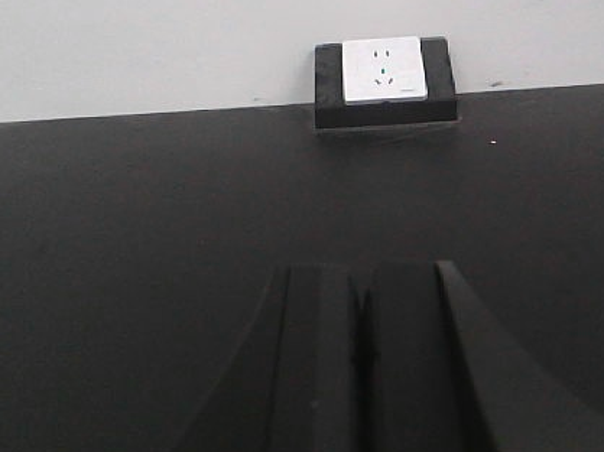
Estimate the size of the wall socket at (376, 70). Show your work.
Real size ≈ 8.4 cm
Edge pixels: (343, 73), (424, 67)
Apparent size = √((424 − 343)² + (73 − 67)²) = 81 px
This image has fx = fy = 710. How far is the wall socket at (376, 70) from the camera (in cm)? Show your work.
Depth = focal length × real size / apparent size = 710 × 8.4 / 81 = 73.6 cm
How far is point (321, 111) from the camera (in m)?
0.73
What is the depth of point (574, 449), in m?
0.07
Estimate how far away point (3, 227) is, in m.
0.56
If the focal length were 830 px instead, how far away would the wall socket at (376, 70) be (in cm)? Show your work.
Depth = focal length × real size / apparent size = 830 × 8.4 / 81 = 86.1 cm
